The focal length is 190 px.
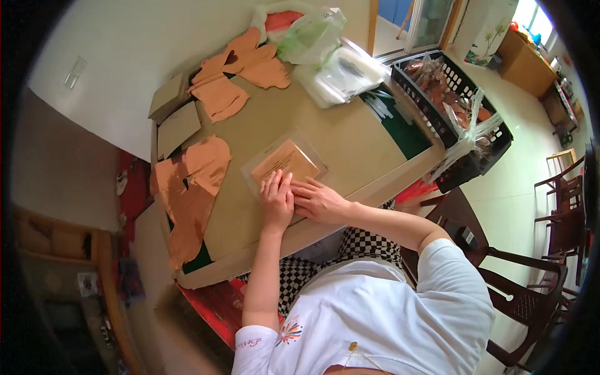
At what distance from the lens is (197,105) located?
59.2 cm

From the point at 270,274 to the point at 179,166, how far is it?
467 mm

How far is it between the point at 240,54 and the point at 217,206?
684mm

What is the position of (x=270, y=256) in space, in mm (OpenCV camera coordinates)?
(-76, 154, 395)

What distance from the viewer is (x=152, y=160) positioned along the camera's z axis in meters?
0.595

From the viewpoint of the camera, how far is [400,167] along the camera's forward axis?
447mm

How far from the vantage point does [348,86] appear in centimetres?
50.7

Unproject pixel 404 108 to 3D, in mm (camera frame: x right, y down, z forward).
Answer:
(299, -231, 486)

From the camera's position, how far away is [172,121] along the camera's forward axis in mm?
588

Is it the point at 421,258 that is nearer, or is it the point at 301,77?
the point at 421,258

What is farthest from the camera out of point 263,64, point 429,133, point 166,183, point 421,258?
point 263,64

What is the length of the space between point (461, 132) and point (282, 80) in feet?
1.899

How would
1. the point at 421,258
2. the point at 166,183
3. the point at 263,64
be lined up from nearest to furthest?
1. the point at 421,258
2. the point at 166,183
3. the point at 263,64

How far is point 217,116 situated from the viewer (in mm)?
575

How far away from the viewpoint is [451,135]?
16.11 inches

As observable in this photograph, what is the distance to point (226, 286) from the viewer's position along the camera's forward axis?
2.211 ft

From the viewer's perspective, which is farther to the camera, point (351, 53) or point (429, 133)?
point (351, 53)

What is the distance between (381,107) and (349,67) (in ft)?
0.572

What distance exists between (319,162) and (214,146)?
331mm

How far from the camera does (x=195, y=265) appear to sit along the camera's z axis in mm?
475

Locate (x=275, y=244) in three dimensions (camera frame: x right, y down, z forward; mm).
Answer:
(-65, 129, 408)

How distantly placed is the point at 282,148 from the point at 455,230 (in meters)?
0.864

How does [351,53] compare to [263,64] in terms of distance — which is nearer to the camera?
[351,53]
